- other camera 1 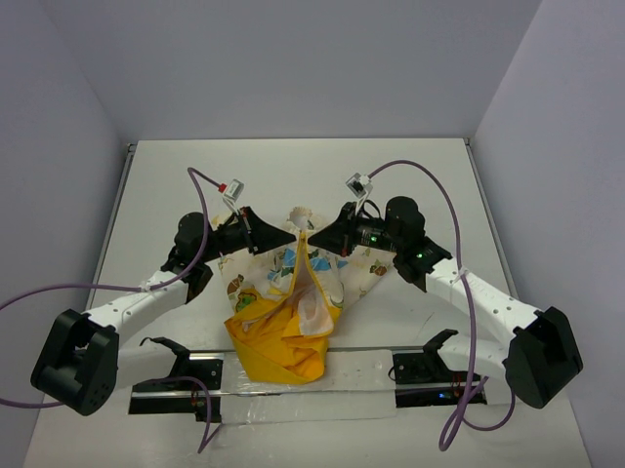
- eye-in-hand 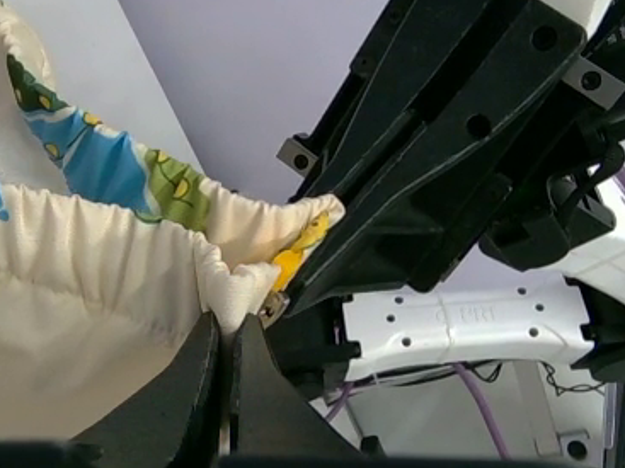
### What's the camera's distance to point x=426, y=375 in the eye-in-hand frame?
93.3 centimeters

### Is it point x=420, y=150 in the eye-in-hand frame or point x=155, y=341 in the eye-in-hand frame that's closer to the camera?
point x=155, y=341 in the eye-in-hand frame

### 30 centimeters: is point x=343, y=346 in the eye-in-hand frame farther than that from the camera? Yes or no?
yes

